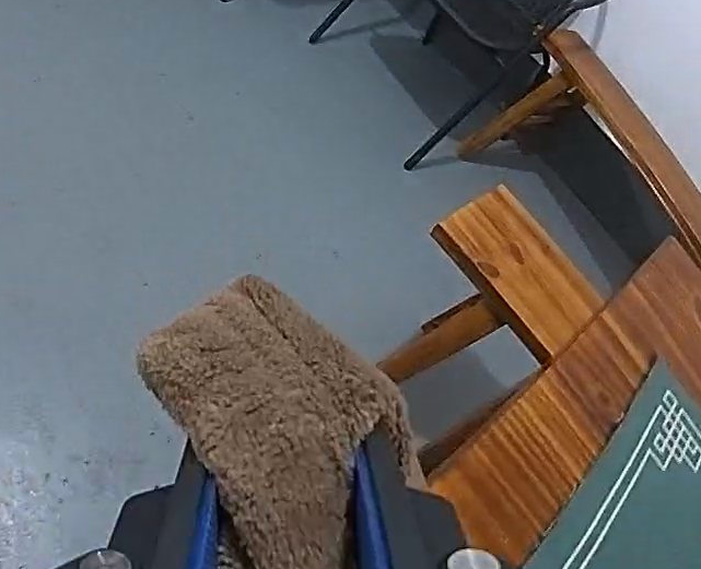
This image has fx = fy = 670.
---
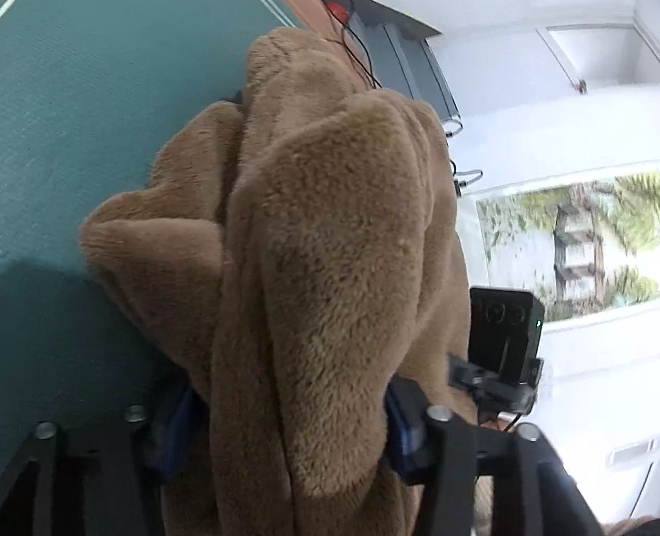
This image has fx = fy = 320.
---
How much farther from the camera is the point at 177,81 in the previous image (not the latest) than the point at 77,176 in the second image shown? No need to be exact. 5 ft
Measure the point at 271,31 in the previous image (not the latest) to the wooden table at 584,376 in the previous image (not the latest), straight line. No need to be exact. approximately 6 ft
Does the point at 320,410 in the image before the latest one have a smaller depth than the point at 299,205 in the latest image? no
